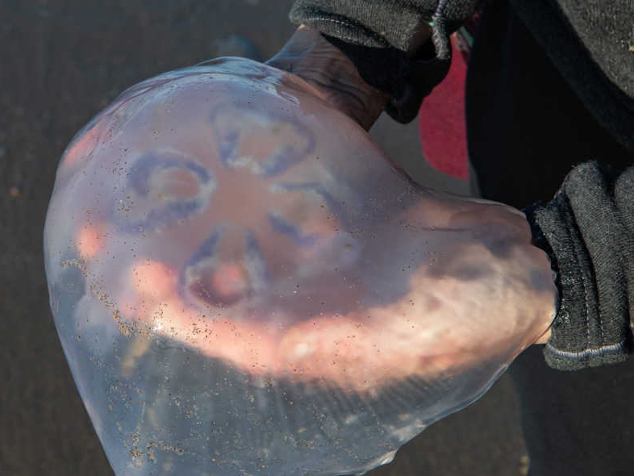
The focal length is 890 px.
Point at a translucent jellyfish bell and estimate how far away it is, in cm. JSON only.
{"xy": [270, 285], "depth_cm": 39.8}
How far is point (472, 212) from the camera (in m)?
0.429
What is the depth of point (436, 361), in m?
0.407
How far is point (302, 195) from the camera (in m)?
0.408
